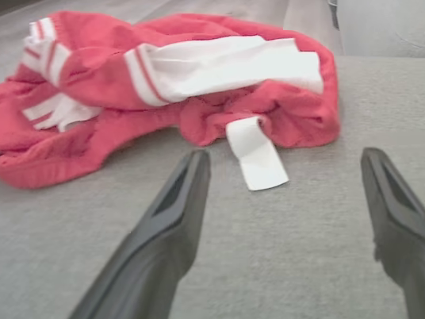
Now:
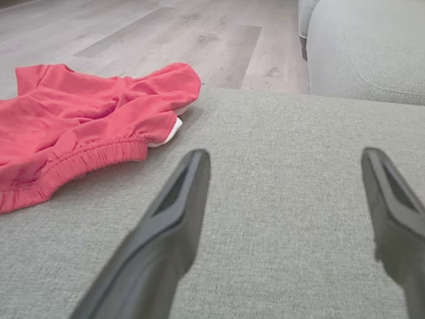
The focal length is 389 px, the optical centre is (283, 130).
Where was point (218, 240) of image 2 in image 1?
[270, 199]
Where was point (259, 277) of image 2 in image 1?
[316, 233]
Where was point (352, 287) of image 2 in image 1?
hidden
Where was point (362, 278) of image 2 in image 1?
hidden
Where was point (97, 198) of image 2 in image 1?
[147, 165]
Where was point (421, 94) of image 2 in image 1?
out of view
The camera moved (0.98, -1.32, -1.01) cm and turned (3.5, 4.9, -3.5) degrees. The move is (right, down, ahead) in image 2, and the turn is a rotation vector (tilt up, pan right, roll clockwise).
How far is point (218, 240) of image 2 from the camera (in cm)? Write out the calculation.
In image 1: (270, 199)
Lens distortion: small
Corrected for the turn = (270, 199) rotated by (-3.5, -4.9, 3.5) degrees = (231, 222)
Shift in y = 222 − 240 = -18 px
Pixels from centre = 222 − 130 = 92 px
Depth = (focal length × move down − pixels from centre × move ahead) ÷ shift = (389 × (-1.32) − 92 × (-1.01)) ÷ (-18) = (-513.48 − (-92.92)) ÷ (-18) = -420.56 ÷ (-18) = 23.4 cm
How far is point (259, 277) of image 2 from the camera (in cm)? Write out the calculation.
In image 1: (316, 233)
Lens distortion: small
Corrected for the turn = (316, 233) rotated by (-3.5, -4.9, 3.5) degrees = (276, 259)
Shift in y = 259 − 277 = -18 px
Pixels from centre = 259 − 130 = 129 px
Depth = (focal length × move down − pixels from centre × move ahead) ÷ shift = (389 × (-1.32) − 129 × (-1.01)) ÷ (-18) = (-513.48 − (-130.29)) ÷ (-18) = -383.19 ÷ (-18) = 21.3 cm
